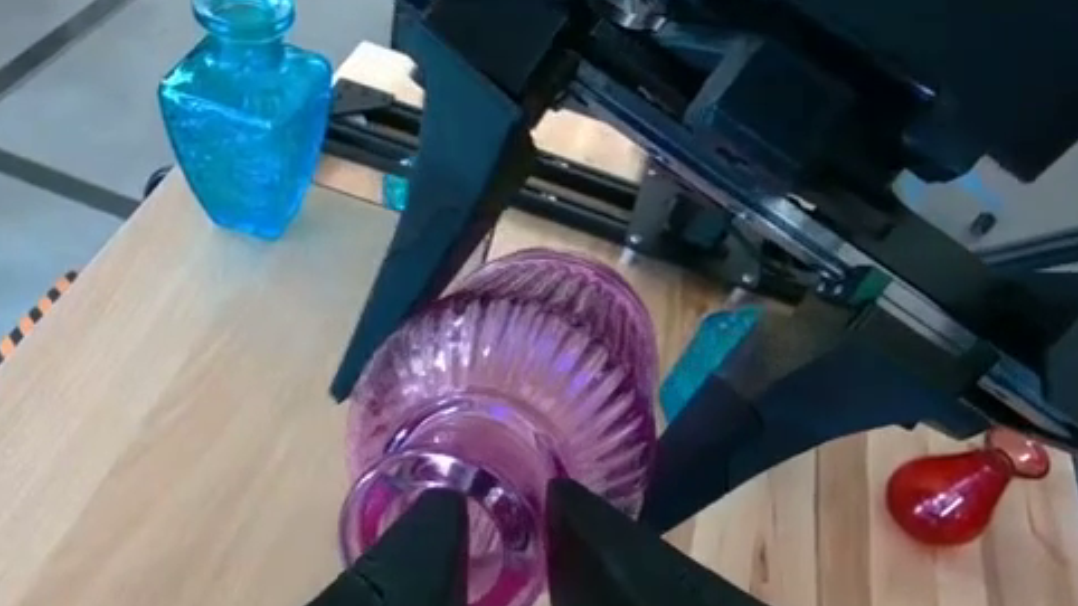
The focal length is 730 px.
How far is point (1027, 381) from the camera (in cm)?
11.9
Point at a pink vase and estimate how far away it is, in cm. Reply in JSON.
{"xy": [502, 399], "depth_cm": 12.2}
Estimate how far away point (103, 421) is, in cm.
33.9
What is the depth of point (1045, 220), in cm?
236.3
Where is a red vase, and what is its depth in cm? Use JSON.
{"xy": [944, 488], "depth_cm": 51.5}
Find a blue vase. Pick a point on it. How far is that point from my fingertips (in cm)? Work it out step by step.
Where the fingertips would meet: at (516, 513), depth: about 11.0 cm
Blue vase: at (244, 92), depth: about 34.6 cm
Ahead = object depth - fingertip depth = 34.6 - 11.0 = 23.6 cm
Right of the fingertips: about -10.8 cm
Down from the fingertips: about -16.0 cm
Distance = sqrt(ahead^2 + right^2 + down^2) = sqrt(23.6^2 + (-10.8)^2 + (-16.0)^2) = 30.5 cm
